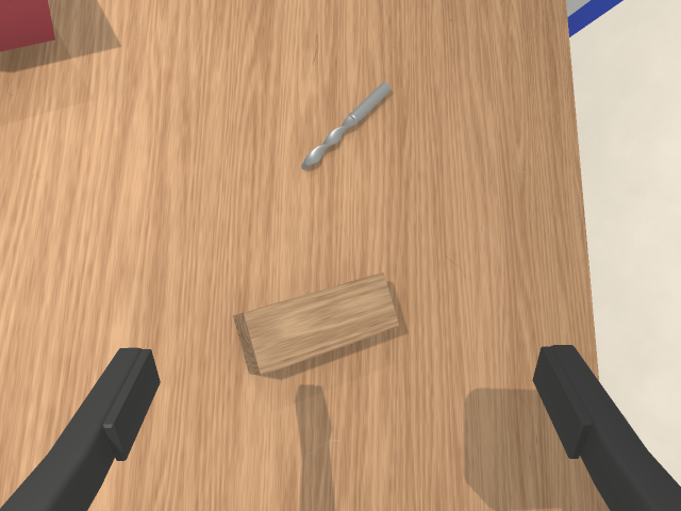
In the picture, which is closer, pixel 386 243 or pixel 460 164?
pixel 386 243

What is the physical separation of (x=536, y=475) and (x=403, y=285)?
0.484ft

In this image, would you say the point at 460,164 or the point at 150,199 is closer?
the point at 150,199

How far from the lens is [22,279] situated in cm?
20.8

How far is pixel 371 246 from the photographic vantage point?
0.927ft

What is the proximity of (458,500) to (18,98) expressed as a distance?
1.002 feet

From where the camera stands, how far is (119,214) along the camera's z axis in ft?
0.750

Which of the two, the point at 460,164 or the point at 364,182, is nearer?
the point at 364,182

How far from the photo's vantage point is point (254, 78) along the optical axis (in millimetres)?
270

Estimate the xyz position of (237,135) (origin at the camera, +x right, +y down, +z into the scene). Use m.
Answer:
(-0.055, -0.064, 0.260)

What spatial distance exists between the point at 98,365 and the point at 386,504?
0.162m

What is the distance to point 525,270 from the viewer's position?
329 millimetres

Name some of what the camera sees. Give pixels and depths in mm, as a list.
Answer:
- block (314, 324): 235 mm

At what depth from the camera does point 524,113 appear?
0.356 meters

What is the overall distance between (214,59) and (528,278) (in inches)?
9.46

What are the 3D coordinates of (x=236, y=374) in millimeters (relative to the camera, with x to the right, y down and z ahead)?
(-51, 58, 238)

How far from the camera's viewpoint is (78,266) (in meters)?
0.217

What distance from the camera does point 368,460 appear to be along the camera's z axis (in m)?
0.258
